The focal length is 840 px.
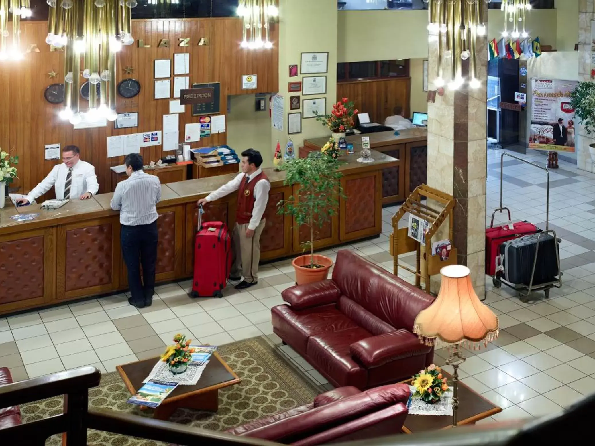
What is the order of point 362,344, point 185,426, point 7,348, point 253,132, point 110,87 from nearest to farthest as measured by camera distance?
point 185,426 → point 110,87 → point 362,344 → point 7,348 → point 253,132

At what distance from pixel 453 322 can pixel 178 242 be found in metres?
4.83

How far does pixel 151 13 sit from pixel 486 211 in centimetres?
555

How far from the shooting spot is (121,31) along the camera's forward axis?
122 inches

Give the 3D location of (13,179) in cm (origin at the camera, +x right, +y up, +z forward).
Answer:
(-328, 50, 967)

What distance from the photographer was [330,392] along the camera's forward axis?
5.95 meters

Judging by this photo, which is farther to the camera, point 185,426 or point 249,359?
point 249,359

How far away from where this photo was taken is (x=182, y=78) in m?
11.6

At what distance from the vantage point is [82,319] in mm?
8822

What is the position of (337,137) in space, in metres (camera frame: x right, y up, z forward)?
(0.57, 1.24, 12.14)

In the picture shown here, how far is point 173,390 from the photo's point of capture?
644cm

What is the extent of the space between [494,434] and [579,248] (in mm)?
11214

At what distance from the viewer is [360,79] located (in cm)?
1509

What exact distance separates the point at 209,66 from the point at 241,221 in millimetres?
3194

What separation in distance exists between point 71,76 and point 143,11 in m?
8.42

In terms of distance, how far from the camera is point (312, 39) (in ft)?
41.1

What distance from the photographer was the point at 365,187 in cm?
1111

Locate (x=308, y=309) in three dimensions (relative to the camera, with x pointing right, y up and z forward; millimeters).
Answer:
(108, -821, 7942)

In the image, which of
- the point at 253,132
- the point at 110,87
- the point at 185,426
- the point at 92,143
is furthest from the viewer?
the point at 253,132

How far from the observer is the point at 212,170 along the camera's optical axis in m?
11.6

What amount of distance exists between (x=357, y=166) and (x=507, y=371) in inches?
162

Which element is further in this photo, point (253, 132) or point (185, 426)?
point (253, 132)

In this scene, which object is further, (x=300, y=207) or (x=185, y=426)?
(x=300, y=207)
